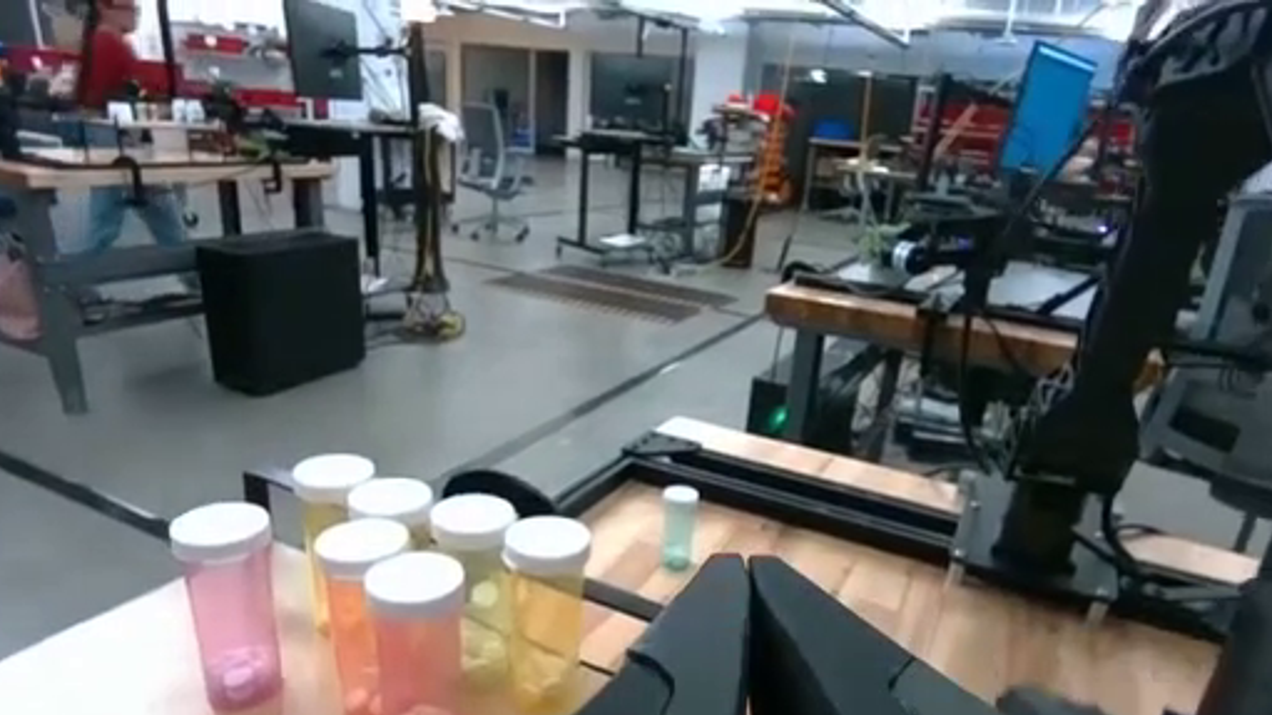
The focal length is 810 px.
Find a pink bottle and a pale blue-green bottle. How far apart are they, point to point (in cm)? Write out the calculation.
Pink bottle: at (222, 531), depth ≈ 23.9 cm
Pale blue-green bottle: at (683, 497), depth ≈ 62.6 cm
Offset across the image ≈ 13.7 cm
Depth offset = 62.6 - 23.9 = 38.7 cm
Total distance = sqrt(offset across the image^2 + depth offset^2) = sqrt(13.7^2 + 38.7^2) = 41.1 cm
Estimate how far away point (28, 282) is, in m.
2.837
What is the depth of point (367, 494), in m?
0.267
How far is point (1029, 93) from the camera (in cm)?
263.8
